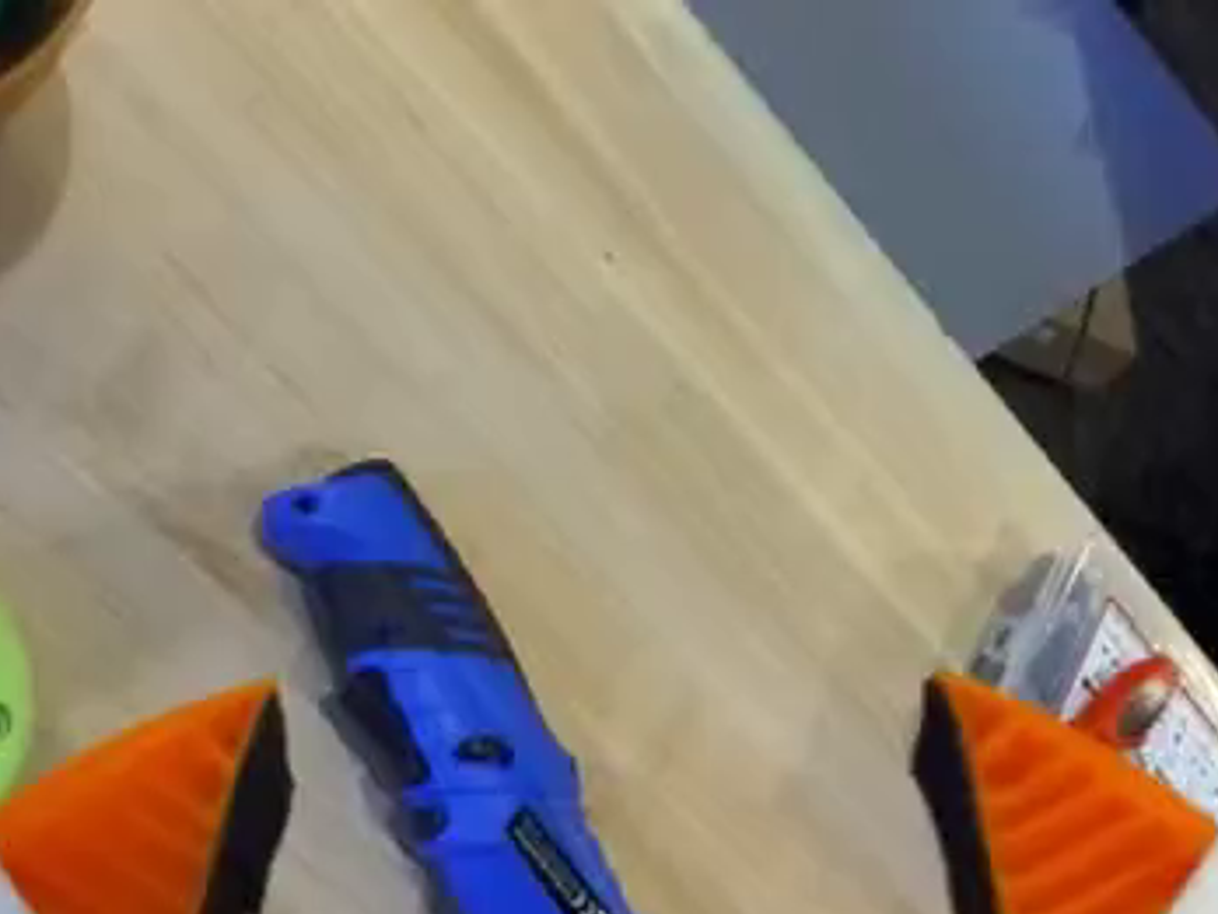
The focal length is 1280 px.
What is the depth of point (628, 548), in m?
0.44
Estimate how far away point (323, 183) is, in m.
0.40
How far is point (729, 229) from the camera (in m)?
0.50
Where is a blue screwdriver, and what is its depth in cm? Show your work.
Position in the image: (442, 719)
Opposite edges: (419, 857), (575, 778)
Apparent size = √((575 - 419)² + (857 - 778)²) = 175 px
Actual size ≈ 5.0 cm
Distance from the camera = focal length × actual size / apparent size = 1280 × 5.0 / 175 = 36.6 cm
